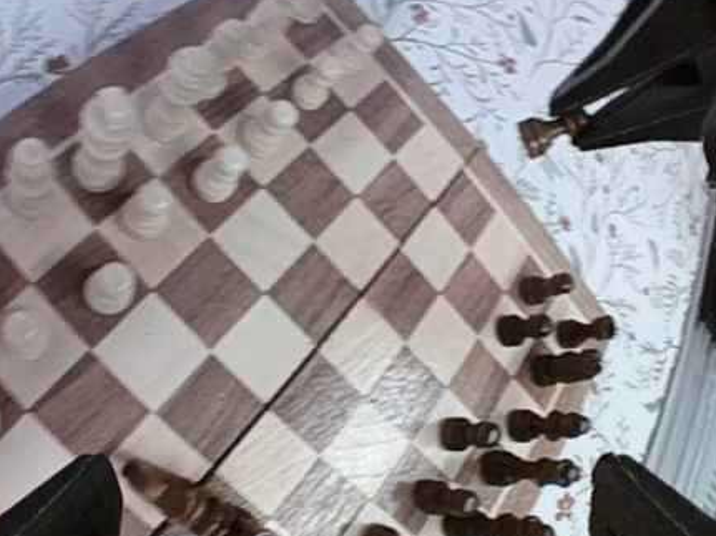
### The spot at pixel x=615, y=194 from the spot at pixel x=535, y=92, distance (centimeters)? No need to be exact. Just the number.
10

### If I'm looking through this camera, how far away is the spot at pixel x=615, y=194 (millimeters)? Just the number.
397

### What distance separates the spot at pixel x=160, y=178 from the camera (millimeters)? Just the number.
200

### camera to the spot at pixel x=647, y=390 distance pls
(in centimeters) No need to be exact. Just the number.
37

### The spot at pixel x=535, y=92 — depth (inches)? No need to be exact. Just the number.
15

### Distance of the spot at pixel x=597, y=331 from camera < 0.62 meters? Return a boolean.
true

